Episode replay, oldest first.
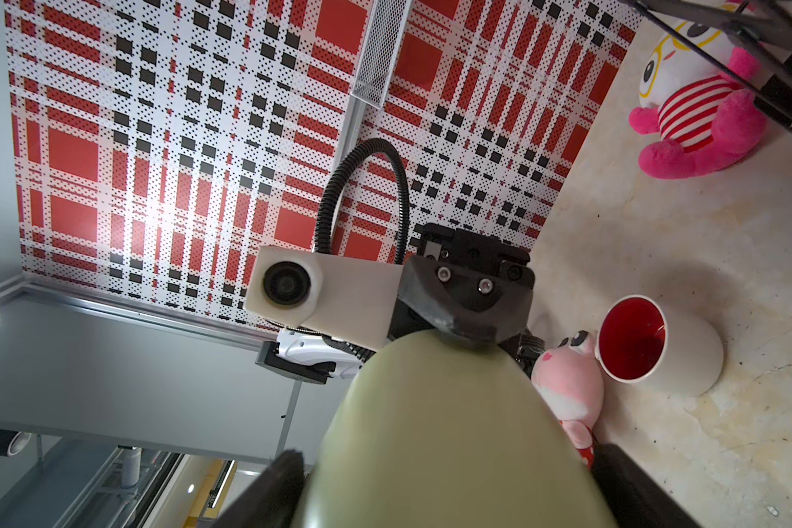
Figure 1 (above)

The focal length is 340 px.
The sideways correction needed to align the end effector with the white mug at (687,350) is 22 cm to the right.
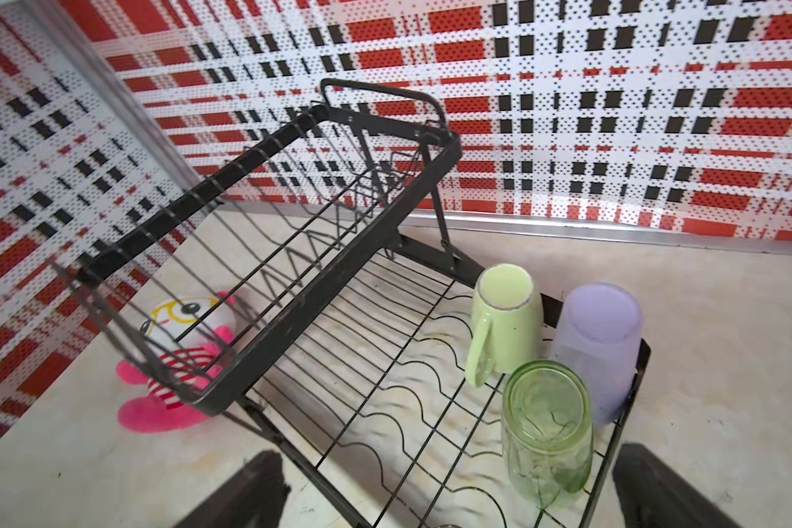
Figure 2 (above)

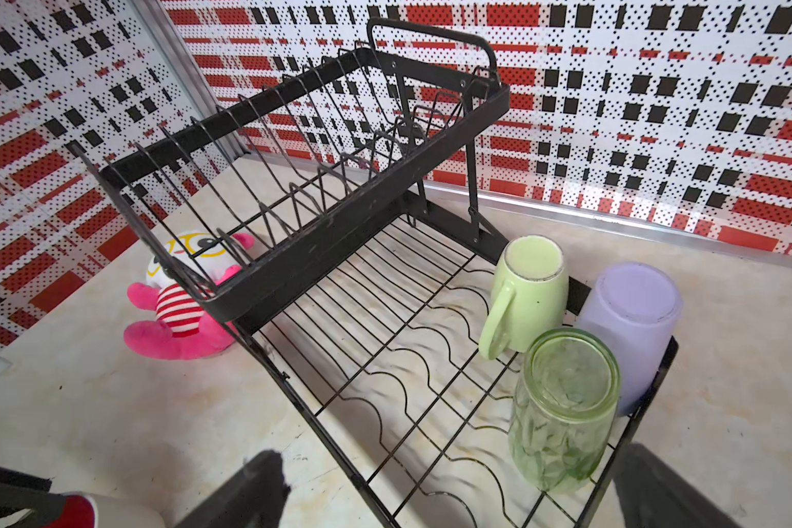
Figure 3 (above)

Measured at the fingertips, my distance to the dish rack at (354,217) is 16 cm.
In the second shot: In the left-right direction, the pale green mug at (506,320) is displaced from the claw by 6 cm to the right.
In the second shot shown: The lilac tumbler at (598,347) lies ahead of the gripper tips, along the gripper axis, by 16 cm.
